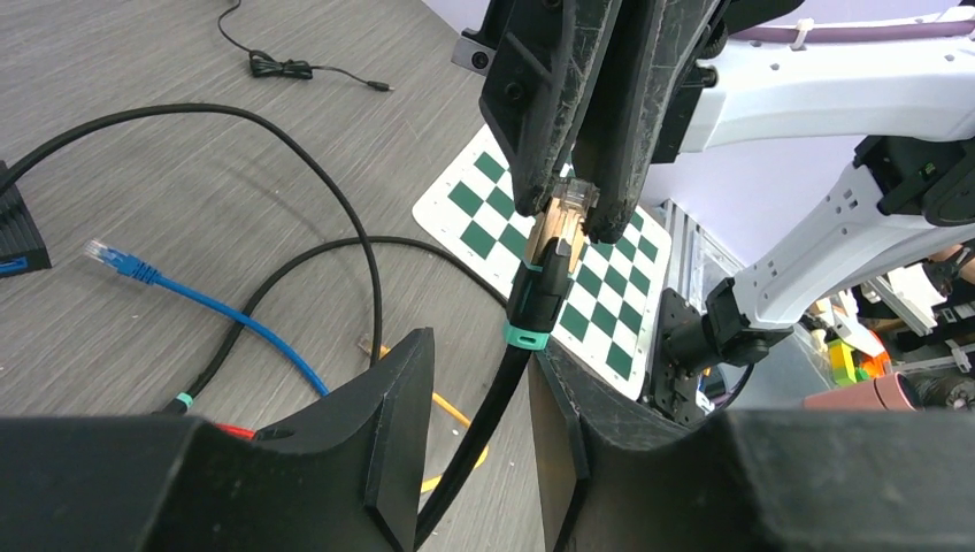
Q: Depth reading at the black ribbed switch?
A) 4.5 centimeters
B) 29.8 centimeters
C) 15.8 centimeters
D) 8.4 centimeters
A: B) 29.8 centimeters
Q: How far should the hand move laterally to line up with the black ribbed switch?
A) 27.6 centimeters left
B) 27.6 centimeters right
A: A) 27.6 centimeters left
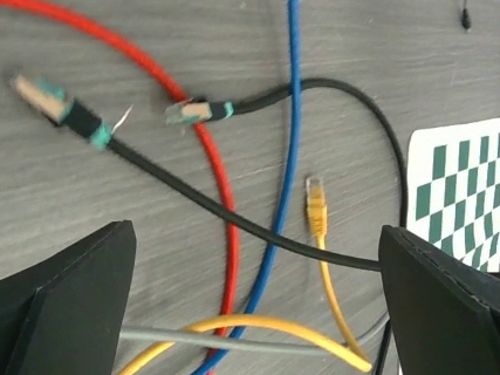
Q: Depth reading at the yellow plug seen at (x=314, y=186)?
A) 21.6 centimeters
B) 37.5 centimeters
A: B) 37.5 centimeters
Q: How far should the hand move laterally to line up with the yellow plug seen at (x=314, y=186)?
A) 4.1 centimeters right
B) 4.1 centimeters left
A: A) 4.1 centimeters right
